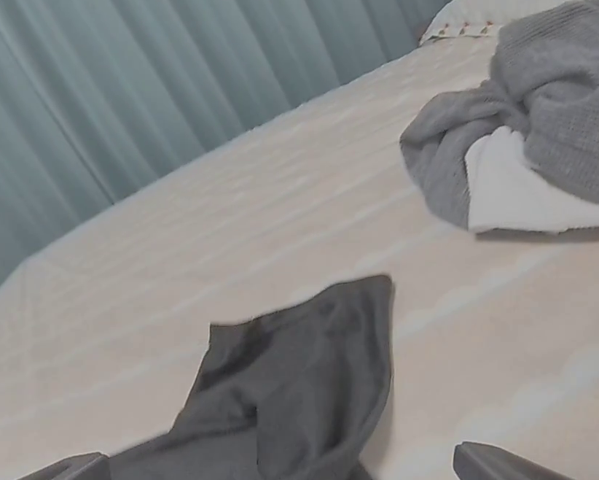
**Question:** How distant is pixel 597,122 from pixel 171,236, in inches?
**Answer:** Approx. 19.6 in.

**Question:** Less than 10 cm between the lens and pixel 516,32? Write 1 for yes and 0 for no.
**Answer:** 0

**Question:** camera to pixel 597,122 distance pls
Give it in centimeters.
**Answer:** Approx. 16.9 cm.

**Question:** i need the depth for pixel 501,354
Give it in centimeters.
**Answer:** Approx. 16.4 cm.

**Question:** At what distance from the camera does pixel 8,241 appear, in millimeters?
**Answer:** Approx. 1377 mm.

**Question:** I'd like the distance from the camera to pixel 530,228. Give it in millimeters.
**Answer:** Approx. 210 mm.

